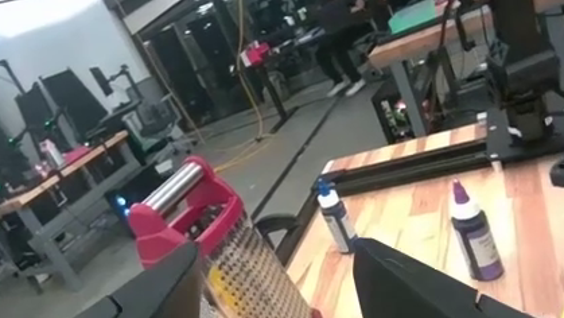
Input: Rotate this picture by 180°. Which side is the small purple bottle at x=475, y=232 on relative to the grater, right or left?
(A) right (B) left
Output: B
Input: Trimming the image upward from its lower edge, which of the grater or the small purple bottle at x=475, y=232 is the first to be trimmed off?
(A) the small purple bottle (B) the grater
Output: B
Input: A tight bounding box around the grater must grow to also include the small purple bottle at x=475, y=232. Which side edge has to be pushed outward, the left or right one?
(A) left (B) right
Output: B
